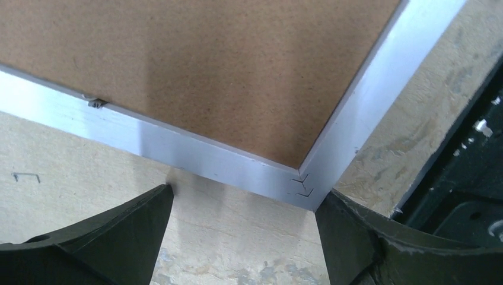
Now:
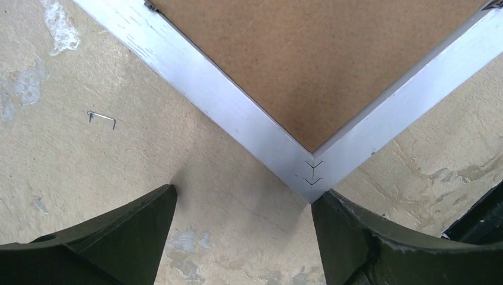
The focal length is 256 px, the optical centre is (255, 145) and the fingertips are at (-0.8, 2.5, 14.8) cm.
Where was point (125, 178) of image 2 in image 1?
[71, 219]
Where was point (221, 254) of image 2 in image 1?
[184, 263]
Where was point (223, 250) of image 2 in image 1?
[184, 260]
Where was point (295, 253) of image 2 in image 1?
[252, 252]
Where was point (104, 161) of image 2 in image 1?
[47, 210]
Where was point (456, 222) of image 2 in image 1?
[406, 195]
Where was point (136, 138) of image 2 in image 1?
[63, 185]
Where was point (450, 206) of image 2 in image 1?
[392, 181]
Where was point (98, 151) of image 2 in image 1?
[38, 202]
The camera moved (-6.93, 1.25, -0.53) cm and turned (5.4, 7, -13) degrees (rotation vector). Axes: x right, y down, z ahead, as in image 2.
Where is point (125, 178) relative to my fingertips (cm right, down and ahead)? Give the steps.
Same point in image 1: (71, 219)
Lens distortion: small
Without the rotation = (71, 219) rotated by (-5.4, -7, 13) degrees = (-4, 202)
Parallax in x = -4 − 125 = -129 px
Pixels from centre = -4 − 255 = -259 px
Depth = (focal length × move right − pixels from centre × move ahead) ÷ parallax = (256 × (-6.93) − (-259) × (-0.53)) ÷ (-129) = (-1774.08 − 137.27) ÷ (-129) = -1911.35 ÷ (-129) = 14.8 cm
Right of the camera = (x − centre x) × depth ÷ focal length = (125 − 255) × 14.8 ÷ 256 = -7.5 cm
Down from the camera = (y − centre y) × depth ÷ focal length = (178 − 145) × 14.8 ÷ 256 = 1.9 cm
Offset = (right, down, depth) − fingertips = (-7.5, 1.9, 14.8) − (-0.8, 2.5, 14.8) = (-6.7, -0.6, 0.0) cm
Would closing now pinch that exact spot? no
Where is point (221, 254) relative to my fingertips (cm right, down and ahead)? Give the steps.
Same point in image 1: (184, 263)
Lens distortion: small
Without the rotation = (184, 263) rotated by (-5.4, -7, 13) degrees = (114, 275)
Parallax in x = 114 − 221 = -107 px
Pixels from centre = 114 − 255 = -141 px
Depth = (focal length × move right − pixels from centre × move ahead) ÷ parallax = (256 × (-6.93) − (-141) × (-0.53)) ÷ (-107) = (-1774.08 − 74.73) ÷ (-107) = -1848.81 ÷ (-107) = 17.3 cm
Right of the camera = (x − centre x) × depth ÷ focal length = (221 − 255) × 17.3 ÷ 256 = -2.3 cm
Down from the camera = (y − centre y) × depth ÷ focal length = (254 − 145) × 17.3 ÷ 256 = 7.4 cm
Offset = (right, down, depth) − fingertips = (-2.3, 7.4, 17.3) − (-0.8, 2.5, 14.8) = (-1.5, 4.9, 2.5) cm
Would closing now pinch that exact spot? no
